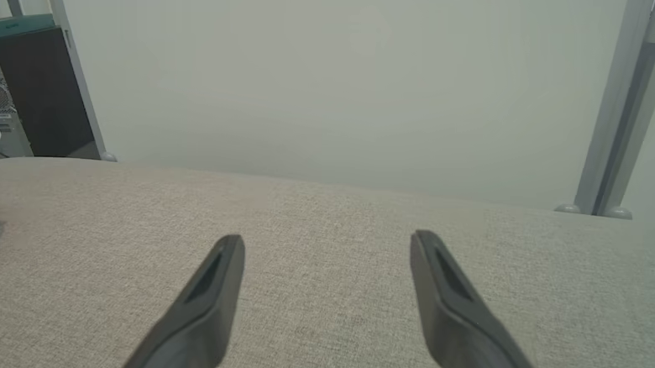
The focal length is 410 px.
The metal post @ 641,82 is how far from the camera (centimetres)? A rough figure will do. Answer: 57 centimetres, roughly.
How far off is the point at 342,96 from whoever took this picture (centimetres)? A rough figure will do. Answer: 70 centimetres, roughly.
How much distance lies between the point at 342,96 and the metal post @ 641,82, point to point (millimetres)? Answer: Straight line: 423 millimetres.
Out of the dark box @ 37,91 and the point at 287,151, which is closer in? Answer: That would be the point at 287,151.
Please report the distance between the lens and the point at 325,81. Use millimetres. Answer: It's about 705 millimetres away.
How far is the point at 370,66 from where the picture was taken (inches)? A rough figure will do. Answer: It's 26 inches away.
